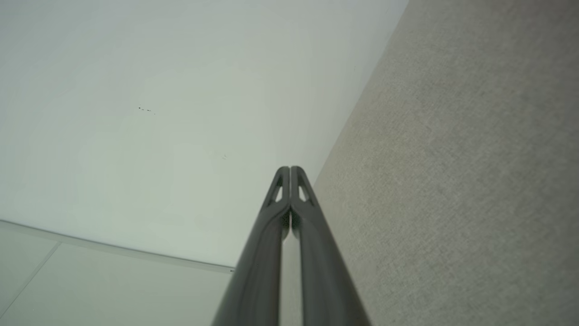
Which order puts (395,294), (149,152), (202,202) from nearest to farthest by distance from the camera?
(395,294) → (149,152) → (202,202)

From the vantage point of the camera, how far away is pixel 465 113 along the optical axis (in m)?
0.18

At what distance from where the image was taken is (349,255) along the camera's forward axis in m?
0.28

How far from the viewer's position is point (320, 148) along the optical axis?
703mm

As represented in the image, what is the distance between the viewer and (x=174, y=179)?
78.6 centimetres

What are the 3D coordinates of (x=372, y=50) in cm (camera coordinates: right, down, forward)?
(21.1, -27.0, 54.3)

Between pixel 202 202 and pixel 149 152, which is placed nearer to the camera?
pixel 149 152

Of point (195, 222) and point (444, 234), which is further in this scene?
point (195, 222)

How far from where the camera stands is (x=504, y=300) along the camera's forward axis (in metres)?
0.12

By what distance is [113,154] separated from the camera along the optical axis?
0.72 m

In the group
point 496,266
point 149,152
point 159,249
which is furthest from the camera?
point 159,249

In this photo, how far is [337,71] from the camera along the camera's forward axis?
0.57m

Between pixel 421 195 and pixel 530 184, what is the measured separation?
7.9 centimetres

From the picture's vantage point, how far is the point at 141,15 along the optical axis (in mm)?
506

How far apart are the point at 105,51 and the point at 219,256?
905mm

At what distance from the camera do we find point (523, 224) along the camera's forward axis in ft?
0.40

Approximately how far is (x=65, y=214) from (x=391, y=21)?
131.6 centimetres

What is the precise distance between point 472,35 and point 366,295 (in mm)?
271

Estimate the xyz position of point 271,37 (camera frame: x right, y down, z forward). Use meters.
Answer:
(-0.041, -0.296, 0.535)

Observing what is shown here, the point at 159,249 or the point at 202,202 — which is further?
the point at 159,249

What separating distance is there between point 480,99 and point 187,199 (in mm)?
881

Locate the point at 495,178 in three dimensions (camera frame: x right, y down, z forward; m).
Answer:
(0.140, 0.013, 0.143)

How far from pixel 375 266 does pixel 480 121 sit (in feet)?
0.54
